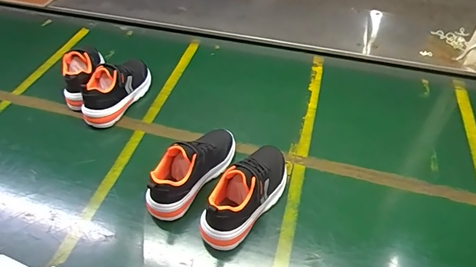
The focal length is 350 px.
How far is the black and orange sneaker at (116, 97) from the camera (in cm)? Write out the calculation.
Opposite edges: (84, 120), (143, 61)
True size across the line of sight ≈ 19.3 cm
Size in the image = √((143 − 84)² + (120 − 61)²) = 83 px
Depth = focal length × true size ÷ size in the image = 350 × 19.3 ÷ 83 = 81.4 cm
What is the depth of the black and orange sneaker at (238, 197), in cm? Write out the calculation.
Opposite edges: (281, 151), (203, 239)
True size across the line of sight ≈ 20.4 cm
Size in the image = √((281 − 203)² + (239 − 151)²) = 118 px
Depth = focal length × true size ÷ size in the image = 350 × 20.4 ÷ 118 = 60.5 cm
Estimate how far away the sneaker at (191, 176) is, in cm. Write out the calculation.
Opposite edges: (225, 129), (149, 212)
True size across the line of sight ≈ 20.6 cm
Size in the image = √((225 − 149)² + (212 − 129)²) = 113 px
Depth = focal length × true size ÷ size in the image = 350 × 20.6 ÷ 113 = 63.8 cm
